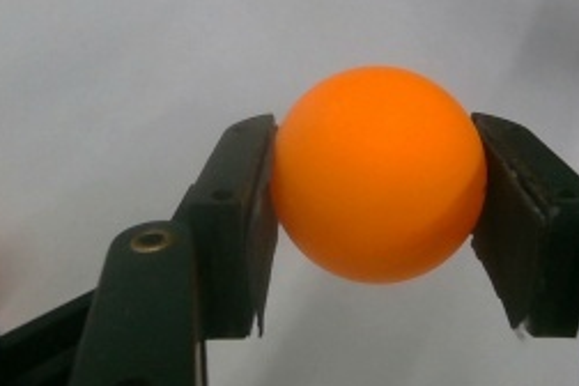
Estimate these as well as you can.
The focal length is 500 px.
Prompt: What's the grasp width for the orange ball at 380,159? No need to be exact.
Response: 3 centimeters.

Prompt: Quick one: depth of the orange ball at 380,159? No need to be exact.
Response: 7 centimeters.

